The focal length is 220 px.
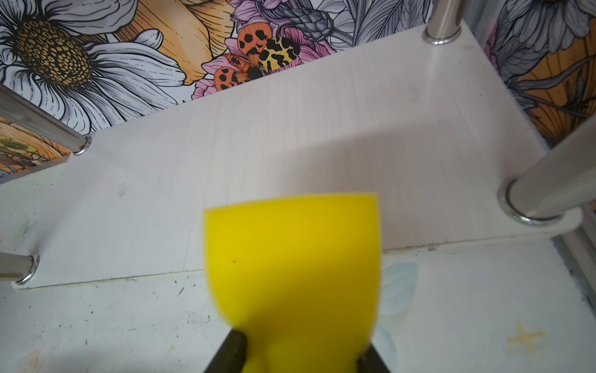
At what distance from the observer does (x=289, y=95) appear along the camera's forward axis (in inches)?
9.45

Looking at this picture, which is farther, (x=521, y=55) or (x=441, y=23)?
(x=521, y=55)

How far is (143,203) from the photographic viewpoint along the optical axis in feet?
0.768

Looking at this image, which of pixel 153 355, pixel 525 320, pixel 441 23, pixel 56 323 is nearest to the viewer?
pixel 525 320

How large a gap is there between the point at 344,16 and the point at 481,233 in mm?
310

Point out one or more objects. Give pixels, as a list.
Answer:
- yellow sponge (294, 259)

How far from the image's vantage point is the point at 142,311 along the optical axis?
0.253 m

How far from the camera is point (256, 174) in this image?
20.8 centimetres

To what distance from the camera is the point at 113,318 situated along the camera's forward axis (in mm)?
260

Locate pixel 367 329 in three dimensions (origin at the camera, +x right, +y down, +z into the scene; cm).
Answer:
(2.5, 4.8, 7.6)

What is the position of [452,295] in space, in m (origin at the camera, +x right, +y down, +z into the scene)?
(0.130, 0.086, 0.180)

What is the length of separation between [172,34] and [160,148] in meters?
0.162

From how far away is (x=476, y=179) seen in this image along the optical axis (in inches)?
5.98

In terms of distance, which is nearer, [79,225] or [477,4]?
[79,225]

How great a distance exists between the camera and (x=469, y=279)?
18.2cm

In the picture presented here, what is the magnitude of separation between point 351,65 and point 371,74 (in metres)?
0.025

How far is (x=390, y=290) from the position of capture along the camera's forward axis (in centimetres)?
19.4

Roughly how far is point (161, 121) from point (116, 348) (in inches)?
10.21
